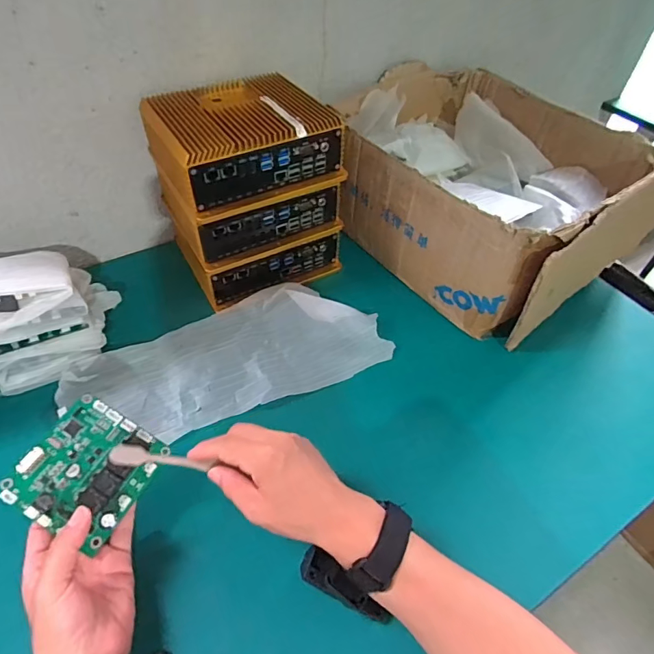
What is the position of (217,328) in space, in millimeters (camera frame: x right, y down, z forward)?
(-134, -1, 550)

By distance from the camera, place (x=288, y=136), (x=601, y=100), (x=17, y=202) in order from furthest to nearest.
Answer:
(x=601, y=100) → (x=17, y=202) → (x=288, y=136)

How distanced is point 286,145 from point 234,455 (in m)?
0.316

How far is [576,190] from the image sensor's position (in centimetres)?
59.5

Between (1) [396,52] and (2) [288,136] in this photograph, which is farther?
(1) [396,52]

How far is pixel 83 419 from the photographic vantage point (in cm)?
37.8

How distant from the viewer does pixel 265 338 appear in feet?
1.779

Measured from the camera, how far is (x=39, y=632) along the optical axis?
29.4 centimetres

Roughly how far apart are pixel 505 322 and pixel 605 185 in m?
0.285

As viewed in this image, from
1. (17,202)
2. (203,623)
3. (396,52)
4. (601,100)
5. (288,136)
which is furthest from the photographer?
(601,100)

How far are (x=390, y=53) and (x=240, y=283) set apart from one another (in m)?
0.424

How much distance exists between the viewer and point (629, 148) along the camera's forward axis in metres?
0.578

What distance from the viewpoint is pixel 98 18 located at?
44.8cm

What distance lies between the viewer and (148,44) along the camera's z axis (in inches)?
19.02

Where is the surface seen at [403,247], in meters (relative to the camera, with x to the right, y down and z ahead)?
(0.098, -0.105, 0.574)

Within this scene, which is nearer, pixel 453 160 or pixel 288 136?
pixel 288 136

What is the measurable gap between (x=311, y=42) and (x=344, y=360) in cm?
42.1

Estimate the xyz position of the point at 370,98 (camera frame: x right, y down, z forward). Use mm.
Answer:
(59, -311, 593)

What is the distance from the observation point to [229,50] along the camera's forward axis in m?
0.527

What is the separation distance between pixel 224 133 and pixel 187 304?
0.872ft

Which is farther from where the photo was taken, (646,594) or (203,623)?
(646,594)

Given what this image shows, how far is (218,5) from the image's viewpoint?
49.3 centimetres

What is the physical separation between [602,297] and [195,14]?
62.0cm
